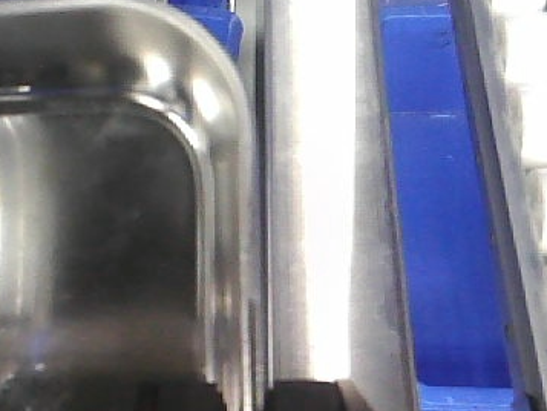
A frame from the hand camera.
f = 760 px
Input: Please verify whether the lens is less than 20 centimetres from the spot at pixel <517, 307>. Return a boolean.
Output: False
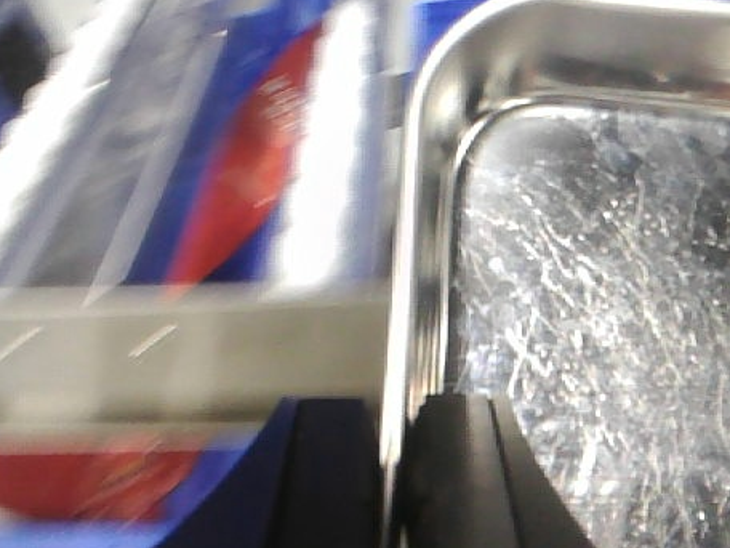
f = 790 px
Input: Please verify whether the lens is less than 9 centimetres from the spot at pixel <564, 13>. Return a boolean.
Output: False
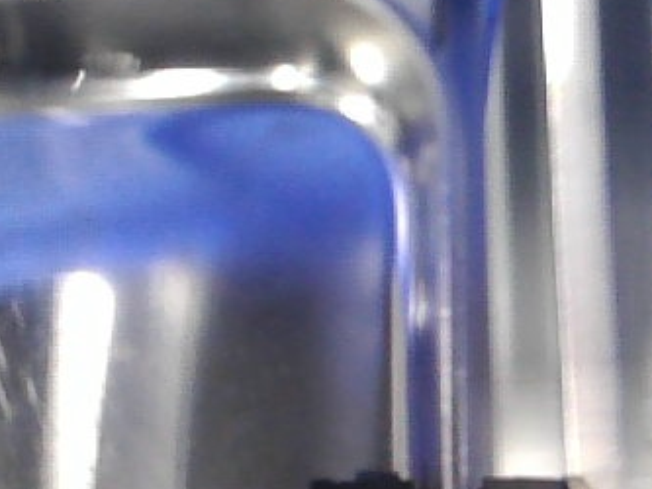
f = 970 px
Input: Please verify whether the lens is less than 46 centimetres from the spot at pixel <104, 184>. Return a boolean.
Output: True
